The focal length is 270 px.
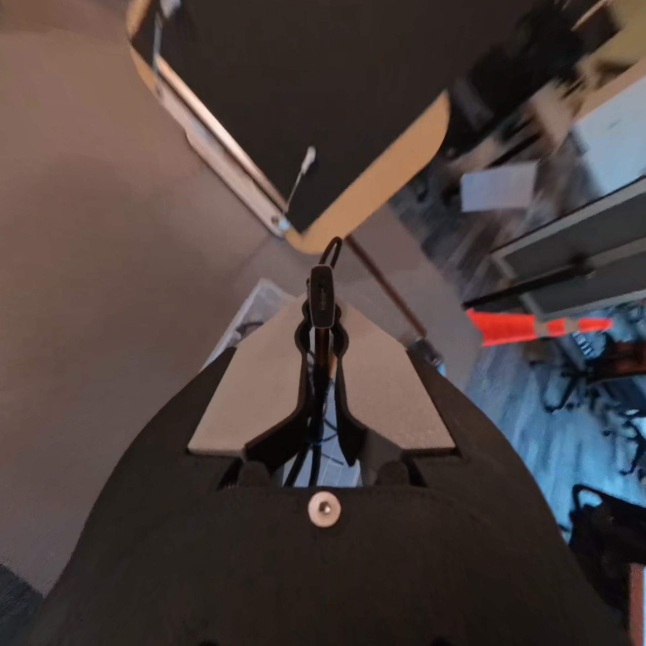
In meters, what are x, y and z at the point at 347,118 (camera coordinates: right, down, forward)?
(0.027, -0.229, 0.303)

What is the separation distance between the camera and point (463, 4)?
0.830ft

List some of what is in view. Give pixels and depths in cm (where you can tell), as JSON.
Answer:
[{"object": "thin black cable", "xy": [332, 250]}, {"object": "orange-sleeved cable", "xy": [321, 349]}, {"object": "small dark hub", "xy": [322, 297], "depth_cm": 10.2}]

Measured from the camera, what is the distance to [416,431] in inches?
2.67

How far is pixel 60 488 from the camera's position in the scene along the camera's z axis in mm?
268

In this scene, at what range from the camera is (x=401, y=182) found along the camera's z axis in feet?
1.053

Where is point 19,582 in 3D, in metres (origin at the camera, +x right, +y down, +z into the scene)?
(-0.315, 0.269, 0.281)

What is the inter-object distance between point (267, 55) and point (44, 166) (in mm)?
290

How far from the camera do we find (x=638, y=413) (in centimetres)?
197.9

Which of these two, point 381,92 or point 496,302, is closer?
point 381,92

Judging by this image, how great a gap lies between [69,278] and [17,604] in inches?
15.32

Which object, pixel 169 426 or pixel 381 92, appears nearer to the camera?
pixel 169 426

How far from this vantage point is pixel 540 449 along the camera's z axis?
205.7 cm

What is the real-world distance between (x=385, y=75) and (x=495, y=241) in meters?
2.702

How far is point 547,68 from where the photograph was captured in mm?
1133

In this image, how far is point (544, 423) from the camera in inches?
85.14

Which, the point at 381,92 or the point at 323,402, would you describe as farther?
the point at 381,92

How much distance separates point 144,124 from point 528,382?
2.741 meters
